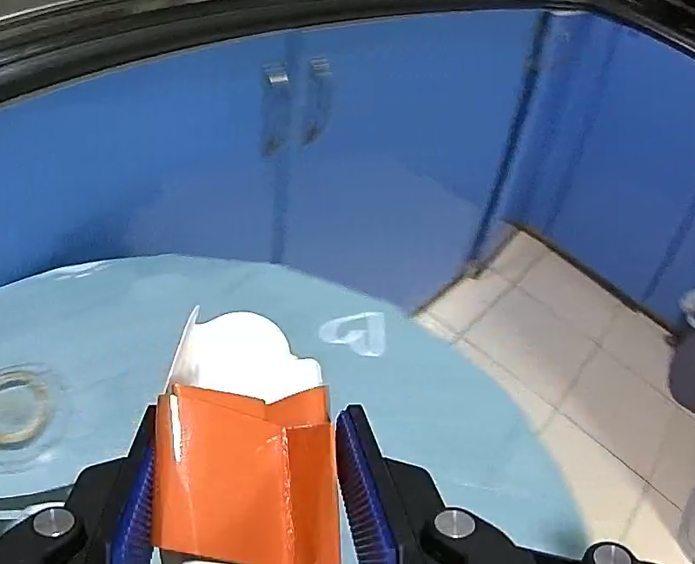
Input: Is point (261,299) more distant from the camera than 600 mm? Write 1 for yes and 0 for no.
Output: 0
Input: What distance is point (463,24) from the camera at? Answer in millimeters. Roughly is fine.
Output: 727
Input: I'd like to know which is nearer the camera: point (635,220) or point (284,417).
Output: point (284,417)
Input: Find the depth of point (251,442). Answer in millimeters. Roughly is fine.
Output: 98
